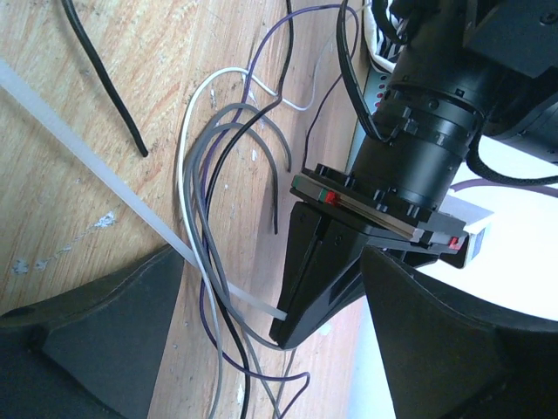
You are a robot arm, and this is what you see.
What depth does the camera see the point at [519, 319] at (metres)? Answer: 0.070 metres
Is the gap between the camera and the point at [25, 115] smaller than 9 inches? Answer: yes
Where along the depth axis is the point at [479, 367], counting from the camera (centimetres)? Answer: 6.1 centimetres
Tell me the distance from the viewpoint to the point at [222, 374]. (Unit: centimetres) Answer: 20.7 centimetres
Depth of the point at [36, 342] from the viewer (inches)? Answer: 2.5 inches
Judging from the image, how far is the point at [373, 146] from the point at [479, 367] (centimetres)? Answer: 15.1 centimetres
